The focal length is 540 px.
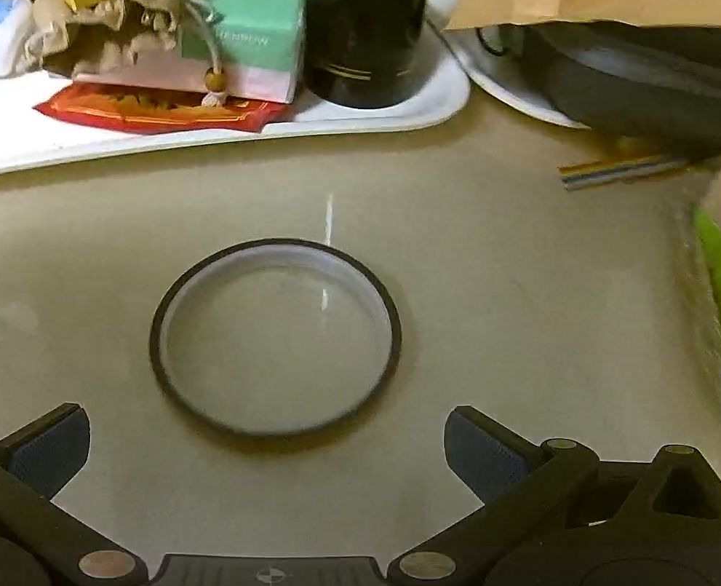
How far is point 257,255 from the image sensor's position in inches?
8.58

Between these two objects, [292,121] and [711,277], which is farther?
[292,121]

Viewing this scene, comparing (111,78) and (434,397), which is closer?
(434,397)

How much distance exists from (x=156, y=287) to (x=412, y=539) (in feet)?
0.44

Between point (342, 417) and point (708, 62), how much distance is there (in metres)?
0.26

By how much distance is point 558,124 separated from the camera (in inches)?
11.12

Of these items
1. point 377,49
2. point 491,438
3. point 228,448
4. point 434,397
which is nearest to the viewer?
point 491,438

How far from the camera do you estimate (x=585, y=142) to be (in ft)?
0.97

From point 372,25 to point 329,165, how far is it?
0.08 m

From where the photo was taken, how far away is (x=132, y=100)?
26.0 cm

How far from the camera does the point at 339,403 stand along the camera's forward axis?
18.7cm

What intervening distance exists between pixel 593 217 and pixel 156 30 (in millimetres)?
227

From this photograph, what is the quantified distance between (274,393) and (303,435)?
0.02 m

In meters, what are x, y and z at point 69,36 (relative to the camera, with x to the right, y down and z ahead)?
(-0.122, -0.112, 0.192)

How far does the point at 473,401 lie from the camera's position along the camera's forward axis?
0.19 meters

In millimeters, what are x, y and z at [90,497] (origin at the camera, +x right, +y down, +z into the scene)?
(-86, 68, 154)

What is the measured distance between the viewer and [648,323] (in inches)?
8.79

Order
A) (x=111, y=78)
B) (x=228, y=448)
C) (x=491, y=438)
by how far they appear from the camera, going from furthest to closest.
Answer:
1. (x=111, y=78)
2. (x=228, y=448)
3. (x=491, y=438)

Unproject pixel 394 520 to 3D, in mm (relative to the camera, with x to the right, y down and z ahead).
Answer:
(13, 72, 165)

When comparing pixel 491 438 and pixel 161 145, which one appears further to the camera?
pixel 161 145

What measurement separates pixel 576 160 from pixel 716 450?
0.17 m

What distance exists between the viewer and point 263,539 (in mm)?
156

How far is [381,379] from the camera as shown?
0.626 ft
